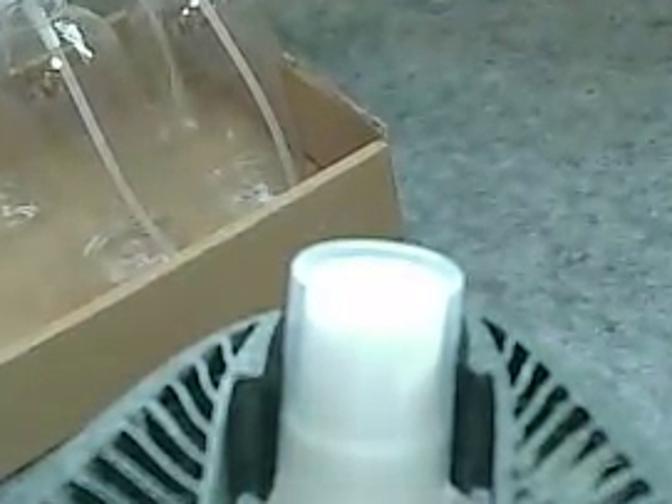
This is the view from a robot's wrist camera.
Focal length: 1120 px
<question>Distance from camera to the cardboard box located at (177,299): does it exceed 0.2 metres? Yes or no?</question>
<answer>yes</answer>
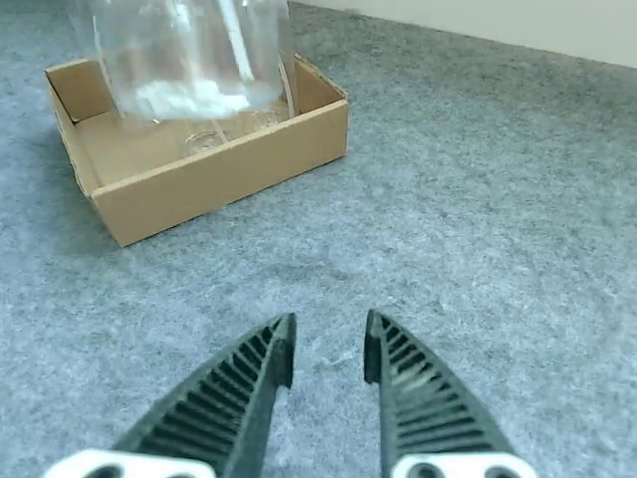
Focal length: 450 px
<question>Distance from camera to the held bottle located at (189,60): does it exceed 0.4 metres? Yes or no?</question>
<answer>no</answer>
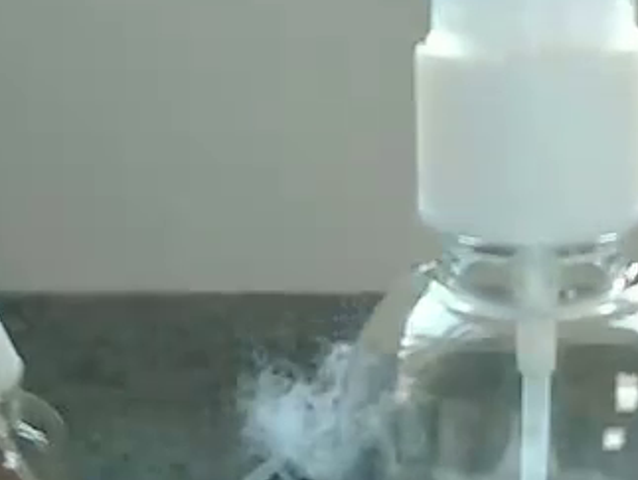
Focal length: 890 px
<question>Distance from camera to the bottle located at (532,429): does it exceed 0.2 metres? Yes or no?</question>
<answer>no</answer>
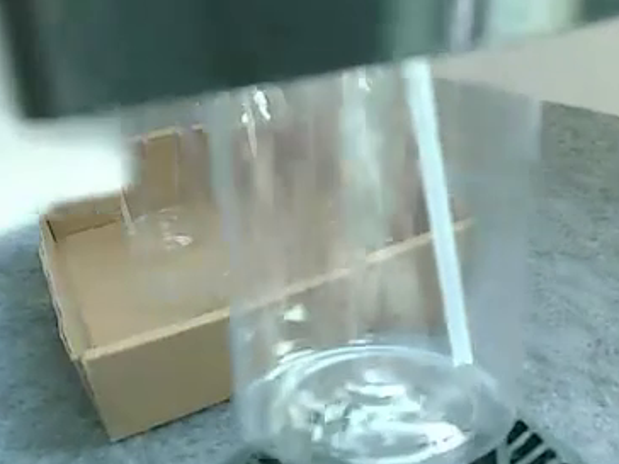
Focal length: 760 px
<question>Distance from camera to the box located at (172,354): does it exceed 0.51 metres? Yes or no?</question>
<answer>no</answer>
